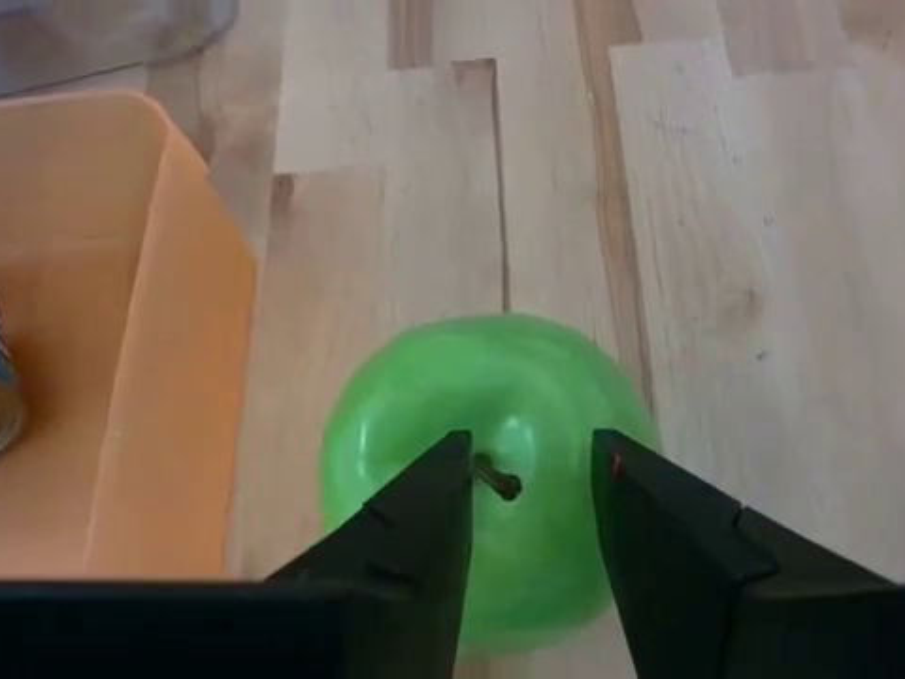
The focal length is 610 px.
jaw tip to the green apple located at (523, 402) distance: 0.014 metres.
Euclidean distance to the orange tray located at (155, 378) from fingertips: 0.099 metres.
